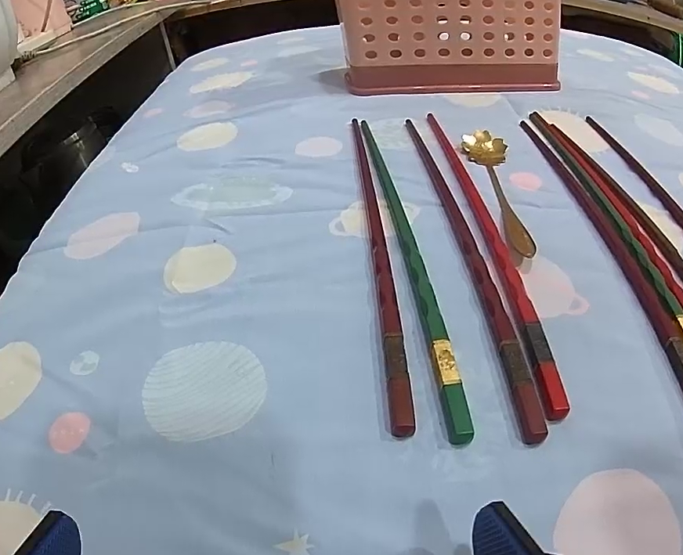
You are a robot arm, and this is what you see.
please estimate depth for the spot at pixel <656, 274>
About 19.0 centimeters.

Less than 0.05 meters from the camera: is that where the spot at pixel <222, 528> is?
no

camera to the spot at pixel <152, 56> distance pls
Looks like 71.9 centimeters.

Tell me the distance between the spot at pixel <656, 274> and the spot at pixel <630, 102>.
25.4 centimeters

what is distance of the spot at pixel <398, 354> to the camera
Close to 17.0 centimeters.

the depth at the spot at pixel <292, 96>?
Close to 37.9 centimeters.

